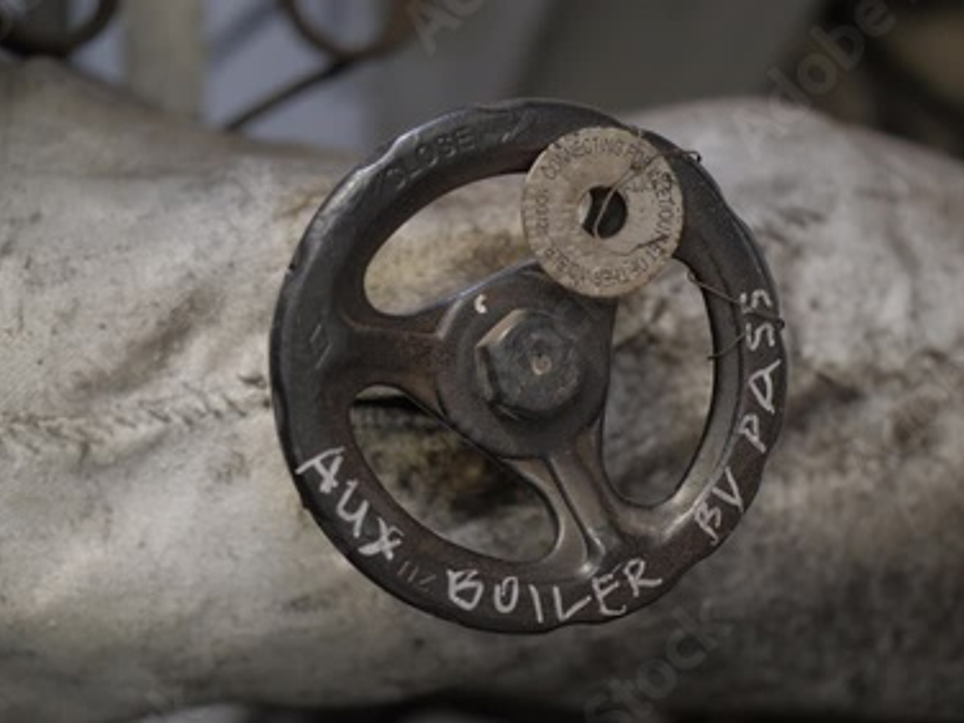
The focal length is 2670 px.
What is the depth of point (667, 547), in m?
0.763
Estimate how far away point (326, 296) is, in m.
0.729
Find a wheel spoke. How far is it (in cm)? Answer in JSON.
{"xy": [578, 501], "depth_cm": 76.4}
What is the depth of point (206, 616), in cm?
83.2
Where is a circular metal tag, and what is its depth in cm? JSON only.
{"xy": [603, 211], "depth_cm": 75.2}
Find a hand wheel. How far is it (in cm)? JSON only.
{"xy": [529, 365], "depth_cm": 74.9}
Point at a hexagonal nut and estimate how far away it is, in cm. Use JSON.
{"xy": [529, 365], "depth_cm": 74.9}
